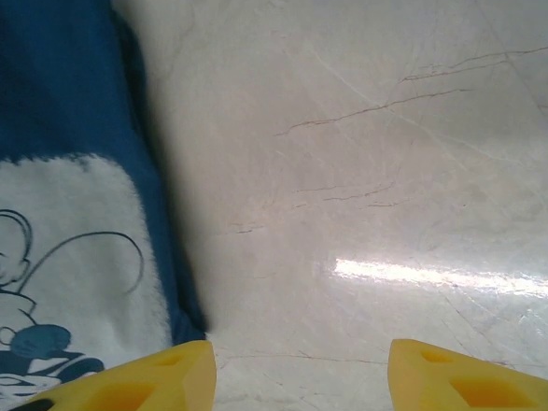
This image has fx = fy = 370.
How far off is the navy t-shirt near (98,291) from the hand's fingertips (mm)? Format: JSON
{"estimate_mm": 129}
